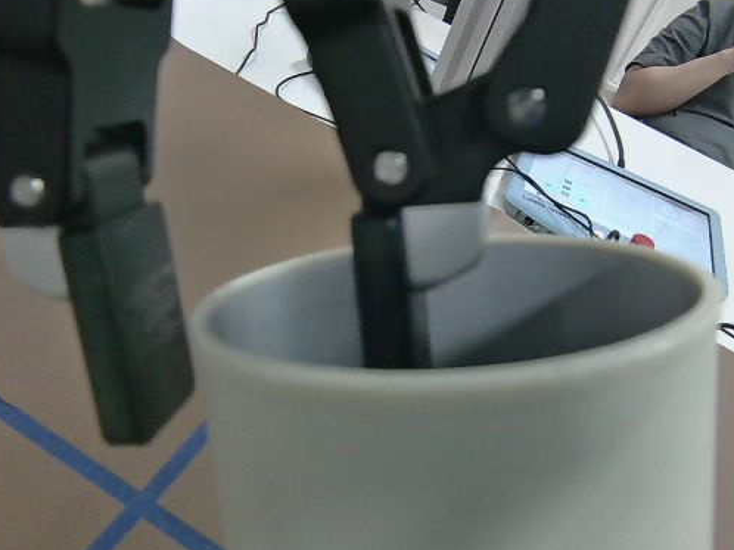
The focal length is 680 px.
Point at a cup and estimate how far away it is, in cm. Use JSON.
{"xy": [540, 462], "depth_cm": 8.9}
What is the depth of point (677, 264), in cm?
13.0
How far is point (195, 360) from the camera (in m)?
0.109
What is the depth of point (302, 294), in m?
0.144
